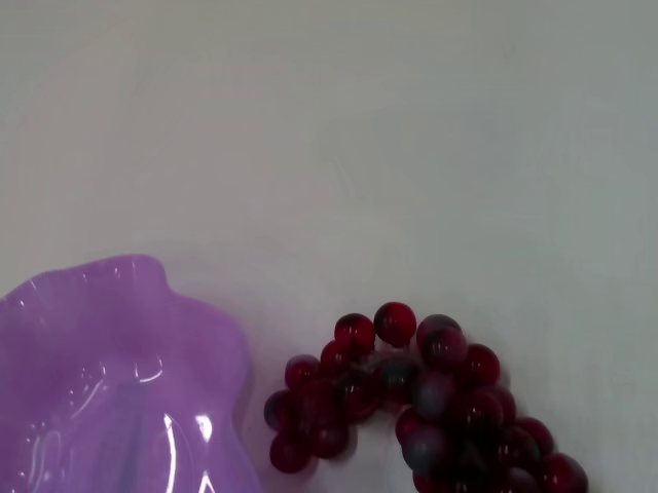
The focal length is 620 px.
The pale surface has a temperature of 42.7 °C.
Report the depth value at the spot at (x=640, y=62). Report lengths in cm.
32 centimetres
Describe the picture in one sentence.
A shiny purple dish with a wavy rim sits beside a bunch of dark red grapes on a plain pale surface.
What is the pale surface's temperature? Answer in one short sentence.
The pale surface's temperature is 42.7 °C.
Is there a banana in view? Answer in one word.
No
Okay, the spot at (x=545, y=357) versus the spot at (x=492, y=122): which one's closer to the camera?
the spot at (x=545, y=357)
Please tell me the depth of the grapes located at (x=432, y=402) as seen from the camera. Report lengths in cm.
23 centimetres
